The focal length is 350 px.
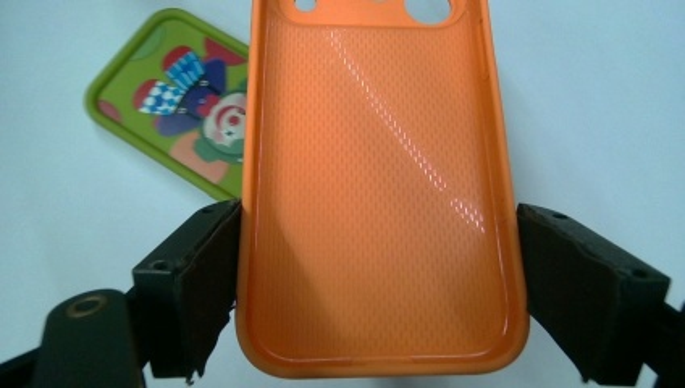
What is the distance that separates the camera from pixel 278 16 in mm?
101

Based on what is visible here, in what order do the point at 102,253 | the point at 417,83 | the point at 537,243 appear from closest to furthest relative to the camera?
1. the point at 537,243
2. the point at 417,83
3. the point at 102,253

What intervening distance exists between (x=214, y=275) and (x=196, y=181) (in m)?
0.109

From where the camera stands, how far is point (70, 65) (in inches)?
7.60

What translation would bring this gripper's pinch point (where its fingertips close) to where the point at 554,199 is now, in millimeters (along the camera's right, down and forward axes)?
(99, -4, 65)

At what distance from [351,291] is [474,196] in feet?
0.132

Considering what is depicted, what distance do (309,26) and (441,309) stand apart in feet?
0.279

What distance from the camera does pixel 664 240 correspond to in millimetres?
173

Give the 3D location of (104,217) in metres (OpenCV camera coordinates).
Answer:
(-0.118, 0.012, 0.173)

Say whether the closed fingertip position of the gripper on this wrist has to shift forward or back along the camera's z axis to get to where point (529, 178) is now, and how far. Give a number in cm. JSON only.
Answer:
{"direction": "forward", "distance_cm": 6.8}

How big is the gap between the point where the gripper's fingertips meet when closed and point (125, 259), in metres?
0.129

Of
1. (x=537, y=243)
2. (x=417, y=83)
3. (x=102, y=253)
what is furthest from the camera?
(x=102, y=253)

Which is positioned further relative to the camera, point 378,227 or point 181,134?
point 181,134

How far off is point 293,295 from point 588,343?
6.1cm

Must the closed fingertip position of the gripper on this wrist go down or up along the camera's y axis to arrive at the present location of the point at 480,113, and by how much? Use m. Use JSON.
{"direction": "up", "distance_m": 0.029}

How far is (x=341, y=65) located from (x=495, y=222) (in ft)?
0.195

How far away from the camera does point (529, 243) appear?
0.082m

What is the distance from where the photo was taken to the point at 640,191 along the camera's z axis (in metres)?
0.179

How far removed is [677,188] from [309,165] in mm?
201

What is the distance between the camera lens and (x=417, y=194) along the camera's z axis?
0.091 meters

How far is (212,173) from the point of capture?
168mm

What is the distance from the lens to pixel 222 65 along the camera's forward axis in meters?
0.182

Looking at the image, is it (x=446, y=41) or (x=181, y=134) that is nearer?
(x=446, y=41)

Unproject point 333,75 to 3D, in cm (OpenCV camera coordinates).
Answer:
(-0.2, -3.3, 9.9)

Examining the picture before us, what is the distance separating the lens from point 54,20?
0.200 metres

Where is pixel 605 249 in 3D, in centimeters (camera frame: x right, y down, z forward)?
(5.0, 1.1, 6.6)
